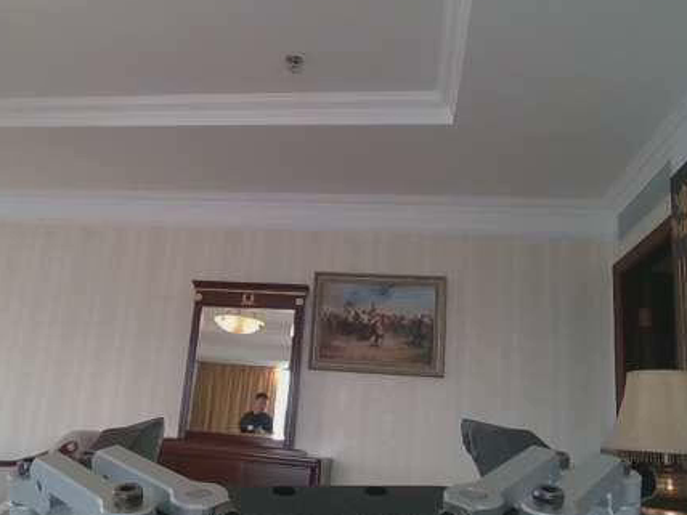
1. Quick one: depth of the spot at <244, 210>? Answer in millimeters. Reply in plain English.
Relative to the camera, the spot at <244, 210> sits at a depth of 4158 millimeters.
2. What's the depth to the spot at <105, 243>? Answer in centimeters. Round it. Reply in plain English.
Relative to the camera, the spot at <105, 243> sits at a depth of 419 centimeters.
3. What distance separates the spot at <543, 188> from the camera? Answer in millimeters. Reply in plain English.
The spot at <543, 188> is at a depth of 3803 millimeters.
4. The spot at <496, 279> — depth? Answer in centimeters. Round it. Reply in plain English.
Relative to the camera, the spot at <496, 279> sits at a depth of 389 centimeters.
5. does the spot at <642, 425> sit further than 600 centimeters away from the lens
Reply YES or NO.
NO.
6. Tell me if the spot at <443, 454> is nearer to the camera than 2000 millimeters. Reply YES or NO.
NO.
